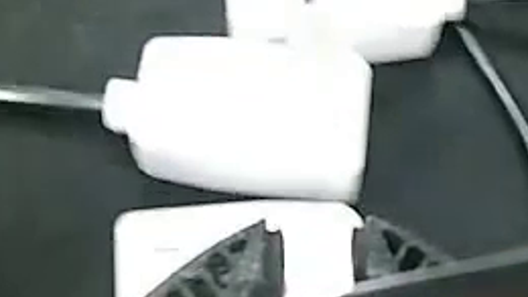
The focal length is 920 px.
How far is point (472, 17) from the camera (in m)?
0.237
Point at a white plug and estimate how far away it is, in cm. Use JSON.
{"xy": [220, 112], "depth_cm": 19.4}
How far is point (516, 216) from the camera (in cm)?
21.3
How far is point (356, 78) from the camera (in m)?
0.192
